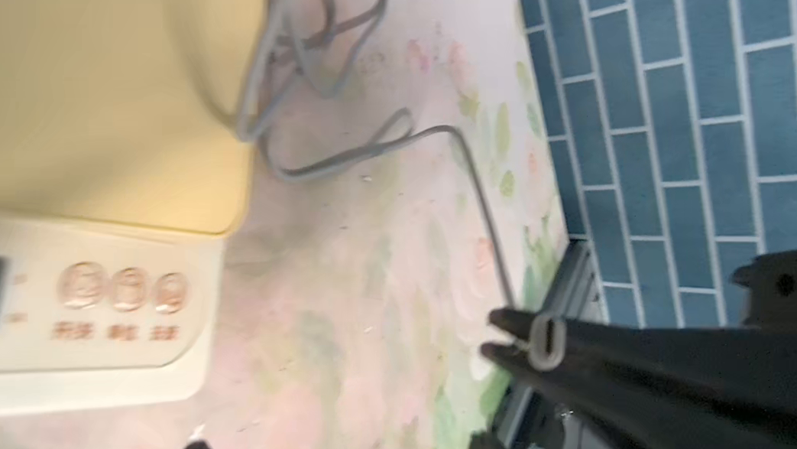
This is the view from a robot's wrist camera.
tool tip to the plug at 549,343 along axis (centimetres):
2.8
L/R offset to the plug at 549,343 (centimetres; use signs: + is left):
-4.9
